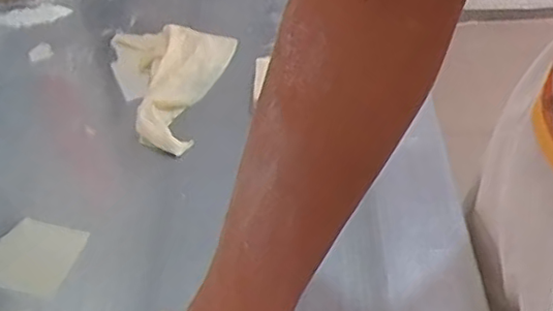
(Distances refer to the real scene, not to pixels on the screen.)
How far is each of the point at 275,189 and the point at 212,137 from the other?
0.384m

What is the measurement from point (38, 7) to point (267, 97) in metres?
0.699

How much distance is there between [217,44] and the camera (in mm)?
826

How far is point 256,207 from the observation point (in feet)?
1.051

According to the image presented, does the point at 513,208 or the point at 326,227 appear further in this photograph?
the point at 513,208

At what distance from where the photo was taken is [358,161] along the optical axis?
34.5 cm

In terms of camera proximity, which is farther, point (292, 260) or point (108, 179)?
point (108, 179)

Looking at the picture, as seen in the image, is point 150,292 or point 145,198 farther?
point 145,198

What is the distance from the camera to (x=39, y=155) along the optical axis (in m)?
0.704

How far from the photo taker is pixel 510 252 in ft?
1.683

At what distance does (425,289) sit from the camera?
54.1cm

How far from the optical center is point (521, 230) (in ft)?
1.548

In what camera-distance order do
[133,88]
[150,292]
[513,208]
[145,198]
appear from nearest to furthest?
1. [513,208]
2. [150,292]
3. [145,198]
4. [133,88]

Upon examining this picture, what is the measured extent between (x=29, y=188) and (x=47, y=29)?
30.7 cm

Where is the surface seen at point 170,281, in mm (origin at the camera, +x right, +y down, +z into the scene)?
(-99, 117, 583)

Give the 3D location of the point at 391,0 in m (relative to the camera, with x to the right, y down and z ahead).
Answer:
(0.059, -0.080, 0.324)

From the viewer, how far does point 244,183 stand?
335 mm

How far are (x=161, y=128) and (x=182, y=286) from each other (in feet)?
0.656

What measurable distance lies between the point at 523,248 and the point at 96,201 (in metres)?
0.407

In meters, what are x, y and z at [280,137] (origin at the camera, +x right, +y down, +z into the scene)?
(0.002, -0.009, 0.327)

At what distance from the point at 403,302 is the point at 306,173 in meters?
0.257

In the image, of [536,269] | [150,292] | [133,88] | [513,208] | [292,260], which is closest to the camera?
[292,260]

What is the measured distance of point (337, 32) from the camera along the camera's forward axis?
0.323 meters
